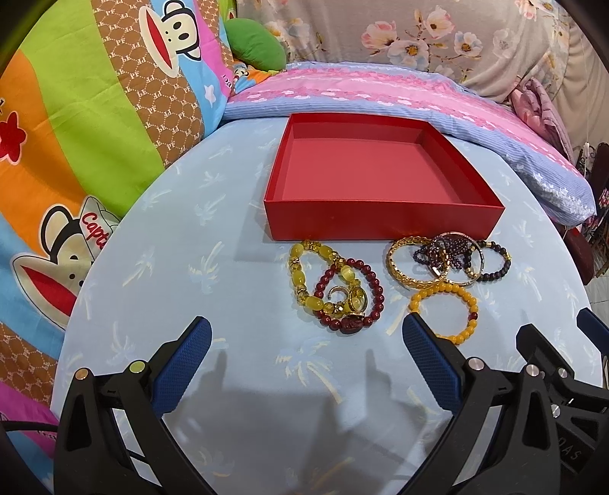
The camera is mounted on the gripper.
Q: How far away does point (347, 418) sit from the point where this was shot? I need it in mm. Use a full sentence.
A: The camera's distance to point (347, 418) comes out to 122mm.
Q: Tell me the distance from the viewpoint to point (180, 358). I need it in mm. Use a full sentence.
A: Looking through the camera, point (180, 358) is about 77mm away.
Q: Tell me the distance from the camera to point (182, 165). I need it in mm. Use a full sentence.
A: The range from the camera to point (182, 165) is 344mm.
Q: What is the distance between the camera and point (163, 393)? I need it in mm. Use a full sentence.
A: Relative to the camera, point (163, 393) sits at a depth of 59mm.
Q: How much depth separates point (299, 210) from point (148, 189)? I need it in mm. Use a full sentence.
A: From the camera, point (148, 189) is more distant than point (299, 210) by 106mm.
Q: Is point (318, 285) out past 90mm from the camera?
A: yes
